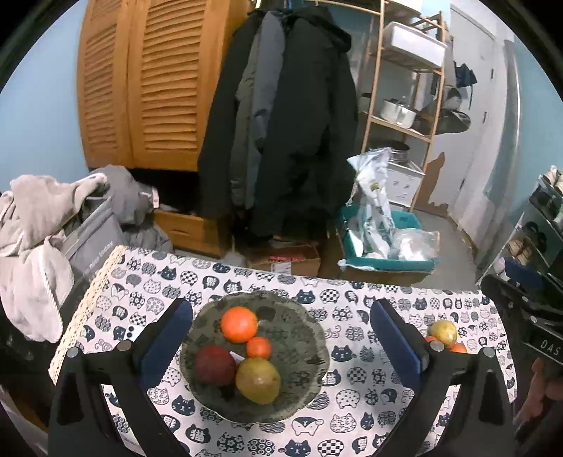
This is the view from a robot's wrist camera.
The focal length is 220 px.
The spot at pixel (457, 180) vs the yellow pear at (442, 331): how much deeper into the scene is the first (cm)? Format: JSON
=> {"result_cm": 105.6}
